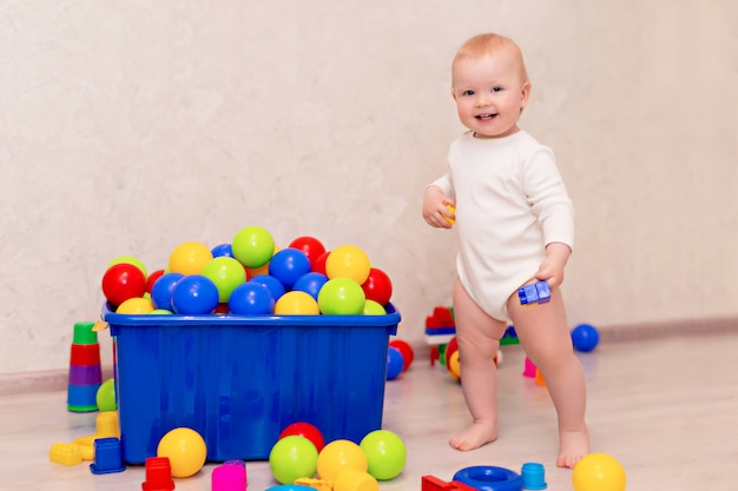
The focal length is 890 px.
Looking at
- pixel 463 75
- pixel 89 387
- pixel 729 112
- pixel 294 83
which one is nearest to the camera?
pixel 463 75

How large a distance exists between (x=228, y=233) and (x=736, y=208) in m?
1.88

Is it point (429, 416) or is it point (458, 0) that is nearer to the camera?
point (429, 416)

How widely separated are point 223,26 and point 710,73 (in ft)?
5.68

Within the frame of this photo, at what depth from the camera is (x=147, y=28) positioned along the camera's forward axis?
2279mm

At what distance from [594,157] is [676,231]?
0.44m

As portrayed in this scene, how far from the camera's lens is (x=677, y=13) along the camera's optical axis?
2996 mm

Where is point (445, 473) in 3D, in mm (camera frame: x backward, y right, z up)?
(-1673, 142, -428)

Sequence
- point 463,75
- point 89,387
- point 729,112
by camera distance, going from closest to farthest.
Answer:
1. point 463,75
2. point 89,387
3. point 729,112

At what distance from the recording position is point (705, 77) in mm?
3088

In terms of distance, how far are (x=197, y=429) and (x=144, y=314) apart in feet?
0.80

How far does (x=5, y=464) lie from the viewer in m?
1.70

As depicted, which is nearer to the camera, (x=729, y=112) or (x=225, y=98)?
(x=225, y=98)

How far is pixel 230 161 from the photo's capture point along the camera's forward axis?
7.86 ft

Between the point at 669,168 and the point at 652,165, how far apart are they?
74 mm

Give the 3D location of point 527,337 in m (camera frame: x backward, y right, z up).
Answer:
(-1.79, 0.32, -0.18)

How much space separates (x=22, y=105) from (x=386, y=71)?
3.24 feet

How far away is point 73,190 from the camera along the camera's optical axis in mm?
2240

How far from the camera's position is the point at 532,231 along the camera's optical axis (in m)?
1.77

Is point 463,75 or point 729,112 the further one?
point 729,112

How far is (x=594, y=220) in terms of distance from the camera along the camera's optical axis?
116 inches

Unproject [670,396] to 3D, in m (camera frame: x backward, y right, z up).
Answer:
(-2.28, 0.77, -0.39)

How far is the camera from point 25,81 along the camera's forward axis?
218 cm
